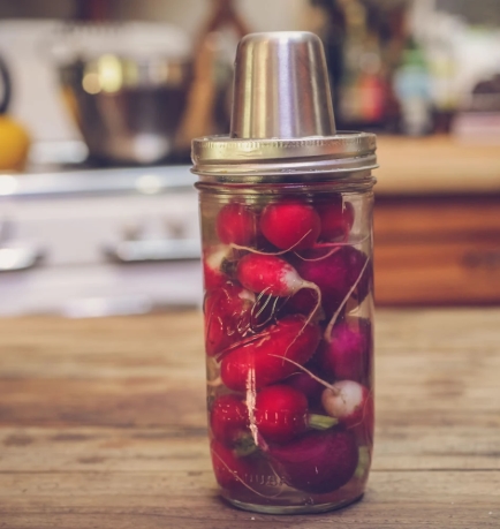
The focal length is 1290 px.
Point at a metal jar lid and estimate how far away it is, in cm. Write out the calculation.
Pixel: (282, 118)
Edges: (278, 32), (285, 180)
Apparent size = sqrt((285 - 278)**2 + (180 - 32)**2) = 148 px
Actual size ~ 7.1 cm
Distance from the camera = focal length * actual size / apparent size = 1290 * 7.1 / 148 = 61.9 cm
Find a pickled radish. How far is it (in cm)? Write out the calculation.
Pixel: (270, 354)
Edges: (222, 382), (318, 326)
Apparent size = sqrt((318 - 222)**2 + (382 - 326)**2) = 111 px
Actual size ~ 5.2 cm
Distance from the camera = focal length * actual size / apparent size = 1290 * 5.2 / 111 = 60.4 cm
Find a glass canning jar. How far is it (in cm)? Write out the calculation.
Pixel: (286, 285)
Edges: (279, 36), (293, 509)
Apparent size = sqrt((293 - 279)**2 + (509 - 36)**2) = 473 px
Actual size ~ 22.4 cm
Distance from the camera = focal length * actual size / apparent size = 1290 * 22.4 / 473 = 61.1 cm
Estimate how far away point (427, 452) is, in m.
0.692
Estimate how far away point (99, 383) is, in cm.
84.2
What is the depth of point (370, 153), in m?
0.622
